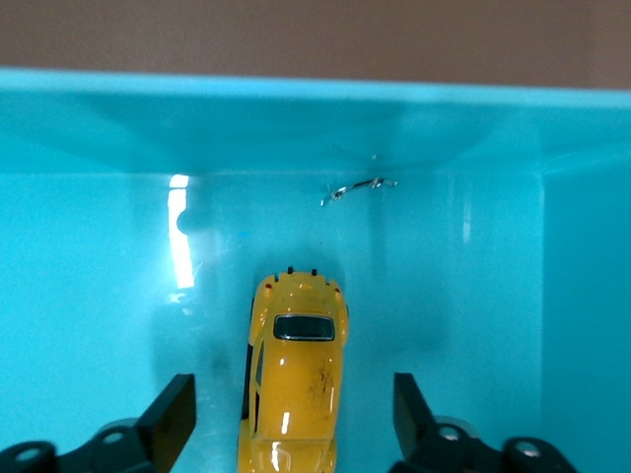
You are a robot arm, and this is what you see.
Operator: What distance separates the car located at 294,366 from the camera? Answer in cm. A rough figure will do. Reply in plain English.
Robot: Around 15 centimetres.
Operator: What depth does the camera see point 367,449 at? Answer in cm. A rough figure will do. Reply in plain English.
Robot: About 21 centimetres from the camera.
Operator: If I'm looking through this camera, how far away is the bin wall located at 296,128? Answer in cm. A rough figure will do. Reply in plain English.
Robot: 12 centimetres or so.
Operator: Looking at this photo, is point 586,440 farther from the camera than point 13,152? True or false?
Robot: true
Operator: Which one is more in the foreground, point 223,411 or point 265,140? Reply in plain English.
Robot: It looks like point 265,140 is nearer.
